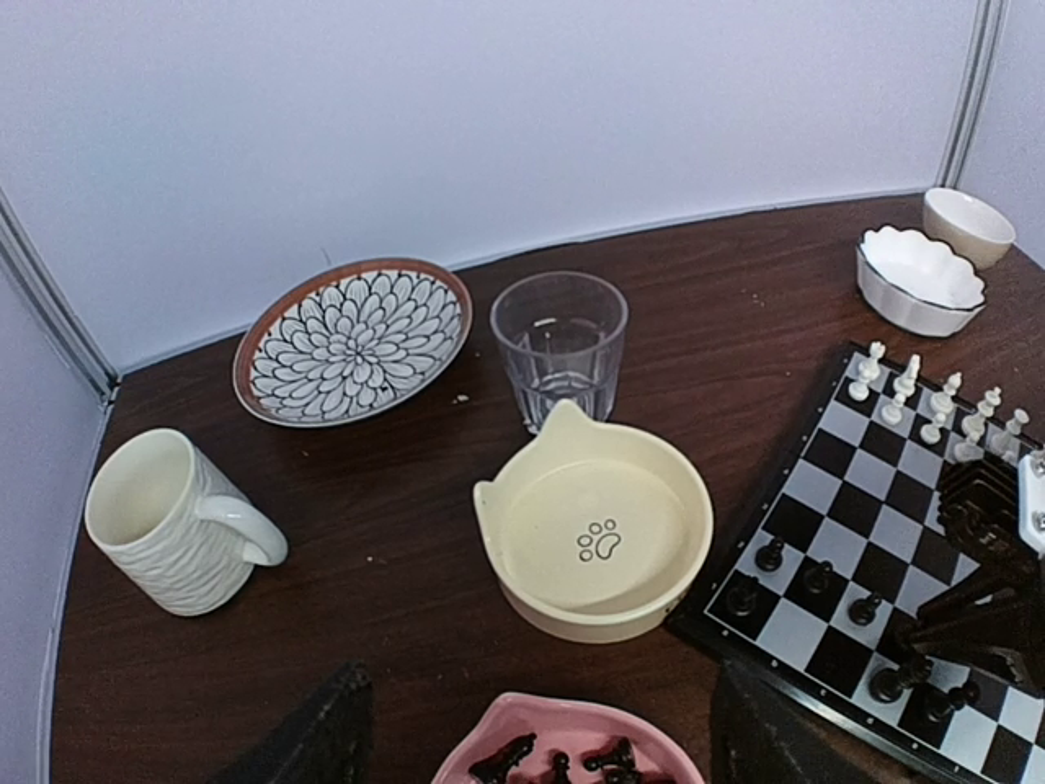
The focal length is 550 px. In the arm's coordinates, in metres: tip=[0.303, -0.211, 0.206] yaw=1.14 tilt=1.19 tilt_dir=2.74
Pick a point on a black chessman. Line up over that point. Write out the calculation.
Black chessman: pixel (887, 686)
Spot straight below the gripper: (567, 781)
Gap right in the image ≈ 0.168 m
Gap up in the image ≈ 0.024 m
Image right, in the arm's axes = (cos(yaw), sin(yaw)) = (cos(1.14), sin(1.14)) = (0.418, 0.909)
Image up, in the arm's axes = (-sin(yaw), cos(yaw)) = (-0.909, 0.418)
Move = gap right * image right + gap up * image up = 0.168 * (0.418, 0.909) + 0.024 * (-0.909, 0.418) = (0.048, 0.163) m
Target = tip + move = (0.303, -0.211) + (0.048, 0.163) = (0.351, -0.048) m
Distance to move = sqrt(0.048^2 + 0.163^2) = 0.170 m
Lined up already (within 0.02 m)? 0.170 >= 0.02, so no
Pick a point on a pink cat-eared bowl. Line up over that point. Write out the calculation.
Pink cat-eared bowl: pixel (575, 727)
Spot straight below the gripper: (567, 781)
Gap right in the image ≈ 0.005 m
Gap up in the image ≈ 0.025 m
Image right, in the arm's axes = (cos(yaw), sin(yaw)) = (cos(1.14), sin(1.14)) = (0.418, 0.909)
Image up, in the arm's axes = (-sin(yaw), cos(yaw)) = (-0.909, 0.418)
Move = gap right * image right + gap up * image up = 0.005 * (0.418, 0.909) + 0.025 * (-0.909, 0.418) = (-0.021, 0.015) m
Target = tip + move = (0.303, -0.211) + (-0.021, 0.015) = (0.282, -0.196) m
Distance to move = sqrt((-0.021)^2 + 0.015^2) = 0.026 m
Lined up already (within 0.02 m)? 0.026 >= 0.02, so no
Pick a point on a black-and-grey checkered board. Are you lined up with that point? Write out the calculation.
Black-and-grey checkered board: pixel (851, 502)
Spot straight below the gripper: (567, 781)
Gap right in the image ≈ 0.184 m
Gap up in the image ≈ 0.144 m
Image right, in the arm's axes = (cos(yaw), sin(yaw)) = (cos(1.14), sin(1.14)) = (0.418, 0.909)
Image up, in the arm's axes = (-sin(yaw), cos(yaw)) = (-0.909, 0.418)
Move = gap right * image right + gap up * image up = 0.184 * (0.418, 0.909) + 0.144 * (-0.909, 0.418) = (-0.054, 0.227) m
Target = tip + move = (0.303, -0.211) + (-0.054, 0.227) = (0.249, 0.016) m
Distance to move = sqrt((-0.054)^2 + 0.227^2) = 0.233 m
Lined up (within 0.02 m)? 0.233 >= 0.02, so no
